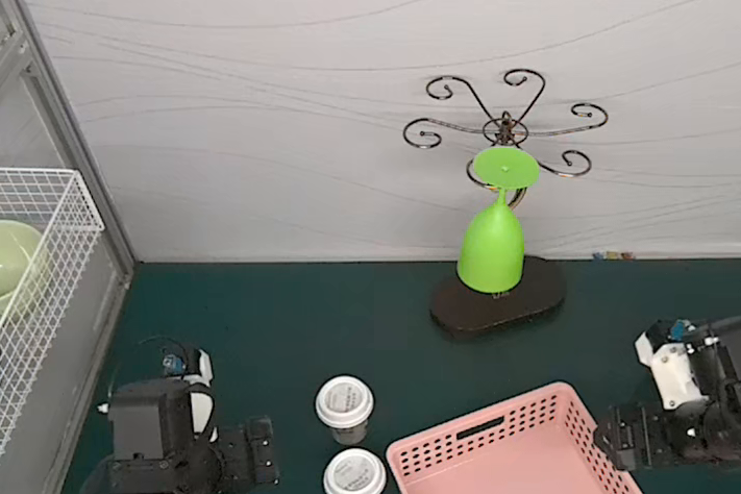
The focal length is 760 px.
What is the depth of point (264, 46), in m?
0.991
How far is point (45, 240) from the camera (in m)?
0.714
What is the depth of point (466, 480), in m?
0.986
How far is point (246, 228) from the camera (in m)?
1.229
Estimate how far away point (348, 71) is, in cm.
101.2
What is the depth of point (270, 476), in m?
0.751
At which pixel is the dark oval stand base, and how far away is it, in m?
(457, 309), 1.170 m
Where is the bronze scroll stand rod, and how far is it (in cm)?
(514, 137), 94.0 cm
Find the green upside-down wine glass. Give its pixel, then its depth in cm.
(491, 245), 92.4 cm
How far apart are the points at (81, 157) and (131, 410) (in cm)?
64.5
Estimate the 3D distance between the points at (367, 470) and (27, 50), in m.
0.674
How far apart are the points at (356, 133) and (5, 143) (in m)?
0.447
